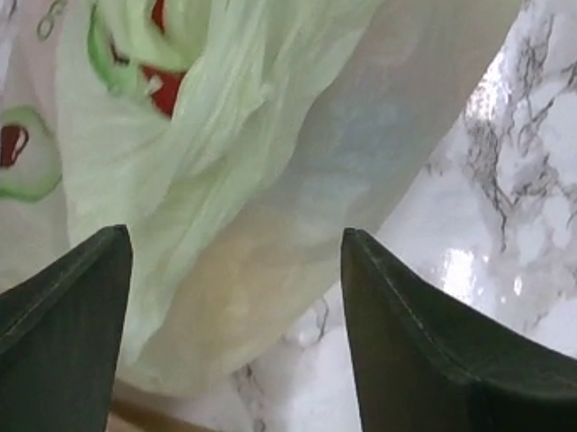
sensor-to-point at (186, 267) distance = 7.9 inches.
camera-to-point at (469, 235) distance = 14.0 inches.
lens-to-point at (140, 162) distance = 7.2 inches.
